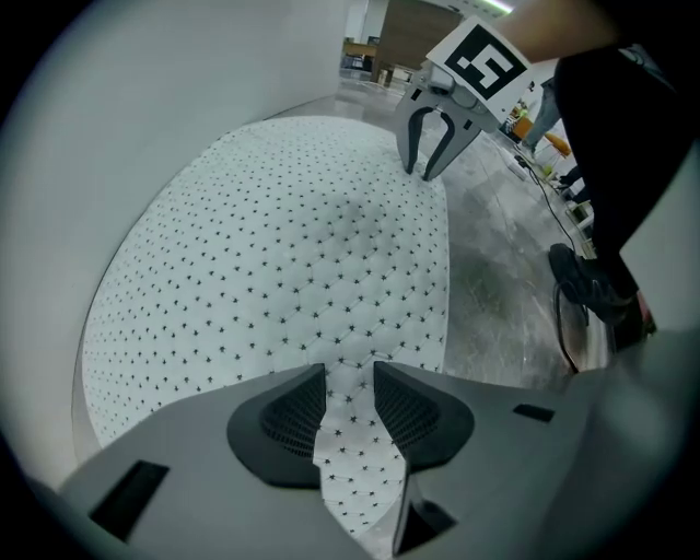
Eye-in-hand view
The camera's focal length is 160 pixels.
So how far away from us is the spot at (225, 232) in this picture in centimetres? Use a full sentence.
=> Seen from the camera, the spot at (225, 232) lies at a depth of 17.9 cm.
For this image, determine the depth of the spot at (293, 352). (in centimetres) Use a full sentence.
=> Measured from the camera, the spot at (293, 352) is 15.9 cm away.
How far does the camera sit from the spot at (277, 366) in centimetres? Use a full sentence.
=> The camera sees the spot at (277, 366) at a depth of 15.1 cm.
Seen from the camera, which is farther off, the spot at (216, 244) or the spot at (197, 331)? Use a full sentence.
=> Out of the spot at (216, 244) and the spot at (197, 331), the one further from the camera is the spot at (216, 244).
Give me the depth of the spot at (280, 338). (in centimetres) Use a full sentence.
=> Along the camera's viewing axis, the spot at (280, 338) is 16.1 cm out.
